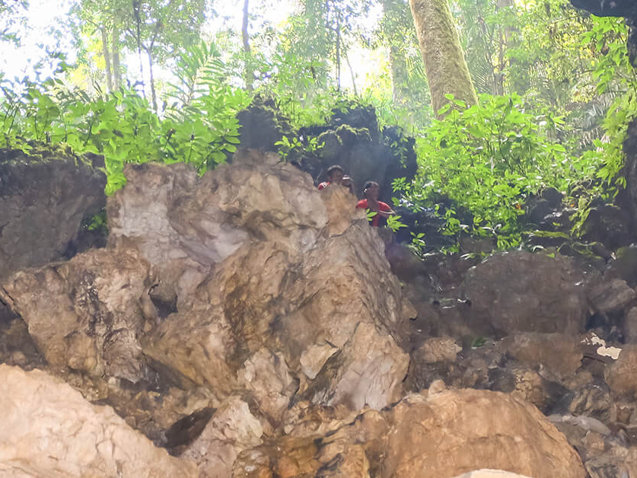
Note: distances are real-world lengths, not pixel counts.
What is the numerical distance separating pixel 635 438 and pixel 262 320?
2471 millimetres

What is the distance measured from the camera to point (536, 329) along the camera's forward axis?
823 centimetres

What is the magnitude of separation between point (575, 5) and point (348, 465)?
6.81 metres

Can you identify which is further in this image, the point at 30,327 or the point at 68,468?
the point at 30,327

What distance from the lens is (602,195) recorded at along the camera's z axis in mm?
10097

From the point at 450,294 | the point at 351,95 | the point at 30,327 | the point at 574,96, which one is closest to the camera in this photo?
the point at 30,327

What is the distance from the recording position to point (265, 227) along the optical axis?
22.1 ft

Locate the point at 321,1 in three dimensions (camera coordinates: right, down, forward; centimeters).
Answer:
(7, -603, 2170)

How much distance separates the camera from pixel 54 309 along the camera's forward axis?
6.16m

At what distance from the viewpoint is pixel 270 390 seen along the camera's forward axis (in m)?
5.54

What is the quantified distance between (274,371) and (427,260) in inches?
183

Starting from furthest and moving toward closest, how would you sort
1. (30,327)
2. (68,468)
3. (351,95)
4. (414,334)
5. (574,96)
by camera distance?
(574,96), (351,95), (414,334), (30,327), (68,468)

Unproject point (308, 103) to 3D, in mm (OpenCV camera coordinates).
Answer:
(-134, -1735, 11085)

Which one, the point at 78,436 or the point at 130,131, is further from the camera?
the point at 130,131

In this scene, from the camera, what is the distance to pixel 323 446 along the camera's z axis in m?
4.59

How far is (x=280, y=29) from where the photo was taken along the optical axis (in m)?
22.4

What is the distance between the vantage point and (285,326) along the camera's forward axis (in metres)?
6.01

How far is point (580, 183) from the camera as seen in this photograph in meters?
10.8

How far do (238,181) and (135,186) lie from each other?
2.80ft

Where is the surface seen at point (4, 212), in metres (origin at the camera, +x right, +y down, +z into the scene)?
(-2.97, -0.25, 8.08)

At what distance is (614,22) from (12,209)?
266 inches

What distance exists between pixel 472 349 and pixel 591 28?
514 centimetres

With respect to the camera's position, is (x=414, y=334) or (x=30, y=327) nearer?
(x=30, y=327)
